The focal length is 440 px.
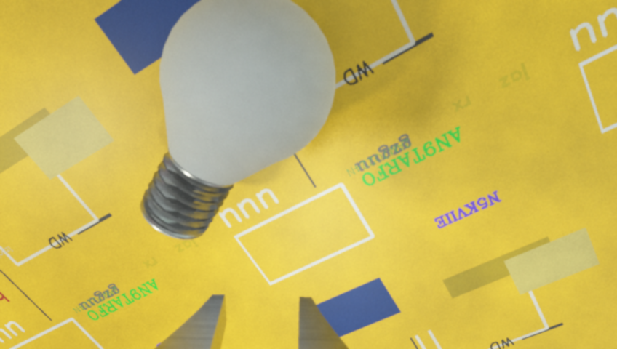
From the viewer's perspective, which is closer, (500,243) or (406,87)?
(406,87)

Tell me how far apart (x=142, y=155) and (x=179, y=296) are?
0.07 metres

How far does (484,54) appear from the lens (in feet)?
0.52

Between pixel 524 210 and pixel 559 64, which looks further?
pixel 524 210

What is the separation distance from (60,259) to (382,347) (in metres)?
0.16

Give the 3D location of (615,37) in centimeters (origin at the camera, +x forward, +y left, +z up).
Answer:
(15.3, -10.8, 4.8)

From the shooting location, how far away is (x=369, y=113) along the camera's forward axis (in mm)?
167

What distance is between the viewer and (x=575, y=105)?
6.42 inches

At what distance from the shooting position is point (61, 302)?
0.692 feet

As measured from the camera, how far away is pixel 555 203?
18.0 centimetres

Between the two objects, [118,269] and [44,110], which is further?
[118,269]

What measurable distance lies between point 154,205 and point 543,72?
14.6 cm

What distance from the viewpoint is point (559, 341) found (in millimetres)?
210

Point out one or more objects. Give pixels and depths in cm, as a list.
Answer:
- bulb [234, 104]: 11.2 cm

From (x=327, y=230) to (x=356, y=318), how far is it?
0.05 m

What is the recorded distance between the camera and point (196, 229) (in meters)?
0.15

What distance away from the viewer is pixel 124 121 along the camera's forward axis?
17.2 cm

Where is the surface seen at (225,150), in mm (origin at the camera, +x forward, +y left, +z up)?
(123, 24, 7)
